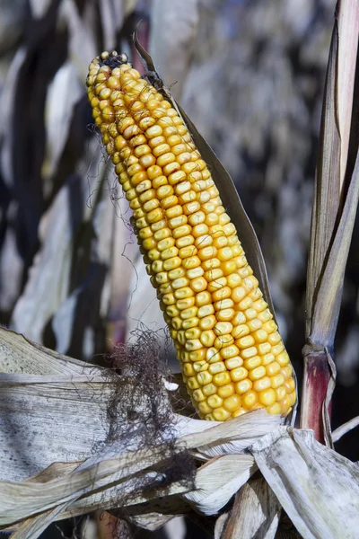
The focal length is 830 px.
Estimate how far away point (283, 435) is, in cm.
39.8
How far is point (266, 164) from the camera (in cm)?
53.2
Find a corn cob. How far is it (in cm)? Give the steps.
Location: (189, 251)
Edge pixels: (109, 54), (257, 407)
Apparent span = √((257 − 109)² + (407 − 54)²) = 383 px
Real span ≈ 18.5 cm
Depth = focal length × real span / apparent span = 830 × 18.5 / 383 = 40.1 cm
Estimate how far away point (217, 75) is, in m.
0.56
